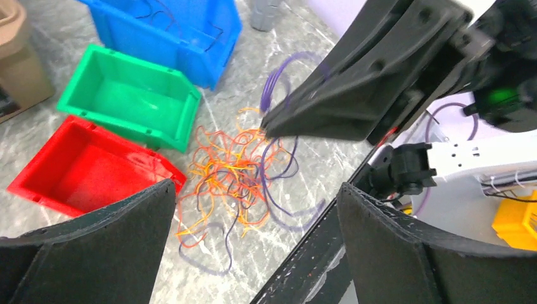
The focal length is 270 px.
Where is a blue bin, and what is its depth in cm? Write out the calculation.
Position in the image: (180, 49)
Opposite edges: (104, 44), (235, 44)
Size in pixels = 235 - 104 = 131 px
Actual size ≈ 23.4 cm
Depth = focal length · actual size / size in pixels = 270 · 23.4 / 131 = 48.2 cm
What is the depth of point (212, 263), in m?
0.45
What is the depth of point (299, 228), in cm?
51.4
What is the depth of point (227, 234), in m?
0.47
